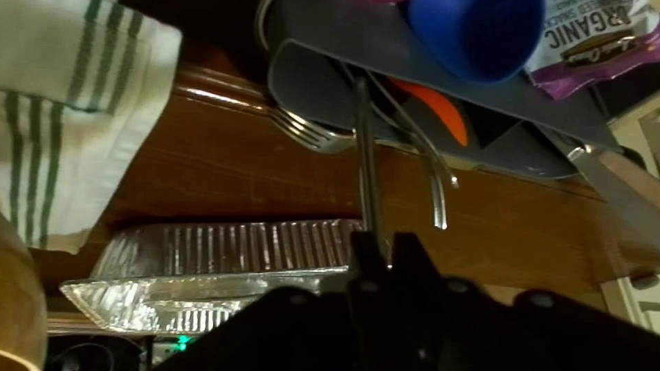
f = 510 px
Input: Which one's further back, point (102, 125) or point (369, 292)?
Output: point (102, 125)
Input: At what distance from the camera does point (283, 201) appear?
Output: ~45.9 centimeters
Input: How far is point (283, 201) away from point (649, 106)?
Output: ~31.9 centimeters
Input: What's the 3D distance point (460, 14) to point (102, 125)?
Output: ~24.9 centimeters
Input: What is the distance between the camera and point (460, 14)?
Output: ~36.3 centimeters
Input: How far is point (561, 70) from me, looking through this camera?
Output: ~37.8 centimeters
